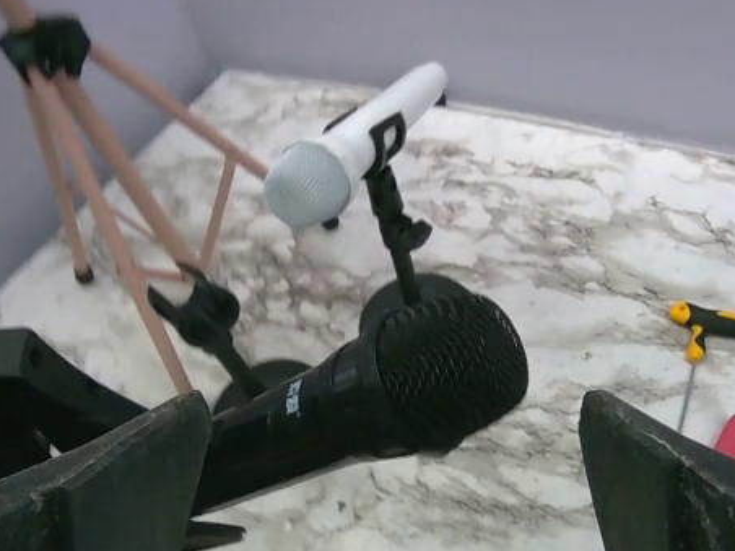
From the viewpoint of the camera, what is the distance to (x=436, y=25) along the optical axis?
76.4 centimetres

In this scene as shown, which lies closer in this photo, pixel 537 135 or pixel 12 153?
pixel 537 135

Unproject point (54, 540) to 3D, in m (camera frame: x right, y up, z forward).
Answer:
(-0.044, -0.037, 0.089)

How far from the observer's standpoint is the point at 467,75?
79.0 cm

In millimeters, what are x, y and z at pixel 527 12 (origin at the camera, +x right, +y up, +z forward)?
(172, 281, 690)

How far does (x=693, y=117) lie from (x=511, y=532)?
482 mm

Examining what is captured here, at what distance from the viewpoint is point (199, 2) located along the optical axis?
0.94m

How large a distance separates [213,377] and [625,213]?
17.29 inches

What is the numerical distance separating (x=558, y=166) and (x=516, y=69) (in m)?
0.13

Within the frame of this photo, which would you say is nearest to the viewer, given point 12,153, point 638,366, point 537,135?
point 638,366

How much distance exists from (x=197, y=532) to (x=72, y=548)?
0.19 m

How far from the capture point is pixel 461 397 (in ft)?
0.60

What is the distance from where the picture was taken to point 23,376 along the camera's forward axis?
230 millimetres

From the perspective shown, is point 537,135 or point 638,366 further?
point 537,135

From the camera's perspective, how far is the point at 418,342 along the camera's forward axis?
0.19 meters

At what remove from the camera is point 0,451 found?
23.3 cm

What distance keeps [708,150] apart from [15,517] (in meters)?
0.73

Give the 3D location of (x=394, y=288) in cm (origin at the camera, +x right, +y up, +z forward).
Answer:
(2.7, -1.3, 61.5)

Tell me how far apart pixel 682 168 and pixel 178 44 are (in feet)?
2.34

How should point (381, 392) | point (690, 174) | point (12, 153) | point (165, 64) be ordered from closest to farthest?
point (381, 392)
point (690, 174)
point (12, 153)
point (165, 64)

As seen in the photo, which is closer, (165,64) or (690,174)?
(690,174)

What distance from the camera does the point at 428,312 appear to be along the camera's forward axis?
0.19 m

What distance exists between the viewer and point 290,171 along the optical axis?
0.36 m
